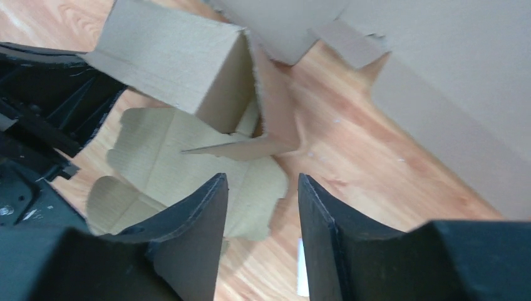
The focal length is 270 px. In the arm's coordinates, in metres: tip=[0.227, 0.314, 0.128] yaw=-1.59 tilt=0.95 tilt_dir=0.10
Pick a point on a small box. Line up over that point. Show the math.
Small box: pixel (176, 57)
Spot straight below the gripper: (278, 174)
Error right in the picture ≈ -0.047 m
Error up in the picture ≈ 0.075 m
Picture right, in the arm's axes = (cos(yaw), sin(yaw)) = (cos(-1.59), sin(-1.59)) = (-0.019, -1.000)
Picture up, in the arm's axes = (-sin(yaw), cos(yaw)) = (1.000, -0.019)
Move = error right × picture right + error up × picture up = -0.047 × (-0.019, -1.000) + 0.075 × (1.000, -0.019) = (0.076, 0.046) m
Target = tip + move = (0.227, 0.314) + (0.076, 0.046) = (0.303, 0.360) m
Distance to move = √(0.076² + 0.046²) = 0.089 m
Lined up before the move (within 0.02 m)? 0.089 ≥ 0.02, so no
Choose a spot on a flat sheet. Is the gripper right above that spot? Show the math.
Flat sheet: pixel (451, 81)
Spot straight below the gripper: (278, 174)
Error right in the picture ≈ 0.156 m
Error up in the picture ≈ 0.082 m
Picture right, in the arm's axes = (cos(yaw), sin(yaw)) = (cos(-1.59), sin(-1.59)) = (-0.019, -1.000)
Picture up, in the arm's axes = (-sin(yaw), cos(yaw)) = (1.000, -0.019)
Move = error right × picture right + error up × picture up = 0.156 × (-0.019, -1.000) + 0.082 × (1.000, -0.019) = (0.079, -0.158) m
Target = tip + move = (0.227, 0.314) + (0.079, -0.158) = (0.306, 0.156) m
Distance to move = √(0.079² + (-0.158)²) = 0.177 m
Lined up (within 0.02 m)? 0.177 ≥ 0.02, so no
